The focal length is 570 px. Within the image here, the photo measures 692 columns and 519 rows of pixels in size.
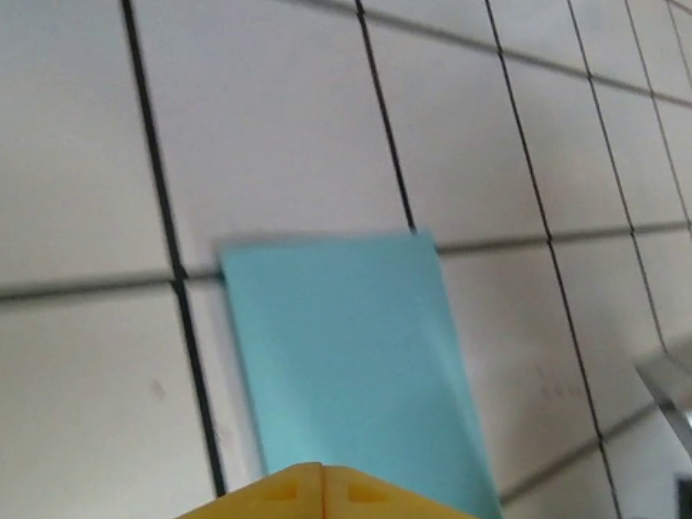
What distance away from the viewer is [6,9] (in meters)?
0.139

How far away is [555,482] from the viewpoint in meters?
0.242

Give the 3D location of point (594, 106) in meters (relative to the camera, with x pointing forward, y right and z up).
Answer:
(0.362, 0.152, 0.094)

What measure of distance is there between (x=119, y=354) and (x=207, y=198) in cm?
5.2

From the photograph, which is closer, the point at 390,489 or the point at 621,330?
the point at 390,489

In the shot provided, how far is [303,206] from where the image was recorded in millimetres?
187

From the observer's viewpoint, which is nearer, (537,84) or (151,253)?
(151,253)

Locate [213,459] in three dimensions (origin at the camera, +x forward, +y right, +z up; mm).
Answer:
(145, -35, -53)

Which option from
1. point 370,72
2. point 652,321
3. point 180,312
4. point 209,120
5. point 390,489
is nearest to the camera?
point 390,489

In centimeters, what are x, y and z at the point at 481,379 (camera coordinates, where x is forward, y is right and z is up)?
(22.6, 5.4, -4.8)

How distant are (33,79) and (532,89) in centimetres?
25.4

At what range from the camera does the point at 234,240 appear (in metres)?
0.166

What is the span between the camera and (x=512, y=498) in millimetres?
221

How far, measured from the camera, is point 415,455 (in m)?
0.192

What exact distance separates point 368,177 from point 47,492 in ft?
0.474

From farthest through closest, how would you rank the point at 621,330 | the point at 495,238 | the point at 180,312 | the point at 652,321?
the point at 652,321 → the point at 621,330 → the point at 495,238 → the point at 180,312

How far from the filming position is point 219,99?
0.175 meters

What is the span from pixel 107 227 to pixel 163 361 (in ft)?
0.123

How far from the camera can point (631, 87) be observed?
41.0 centimetres

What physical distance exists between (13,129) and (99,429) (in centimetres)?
7.5

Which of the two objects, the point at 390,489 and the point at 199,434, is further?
the point at 199,434

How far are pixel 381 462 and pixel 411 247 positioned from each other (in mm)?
80

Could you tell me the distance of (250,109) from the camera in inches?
7.17
